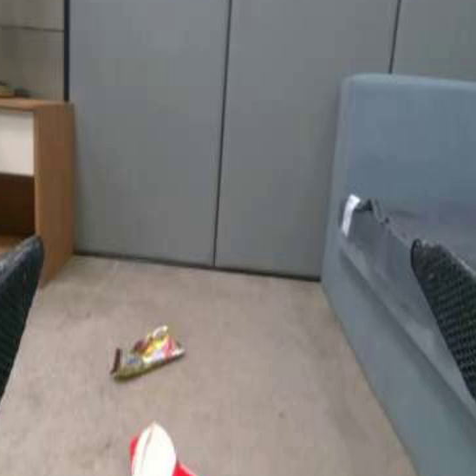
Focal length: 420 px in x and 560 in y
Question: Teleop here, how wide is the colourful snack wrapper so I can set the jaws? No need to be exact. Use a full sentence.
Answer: Edge to edge, the colourful snack wrapper spans 0.07 m.

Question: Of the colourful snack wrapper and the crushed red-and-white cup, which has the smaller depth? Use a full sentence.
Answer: Of the crushed red-and-white cup and the colourful snack wrapper, the one nearer the lens is the crushed red-and-white cup.

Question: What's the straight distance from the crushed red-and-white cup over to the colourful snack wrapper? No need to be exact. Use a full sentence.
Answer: In the real scene, the crushed red-and-white cup and the colourful snack wrapper are separated by 0.38 m, point to point.

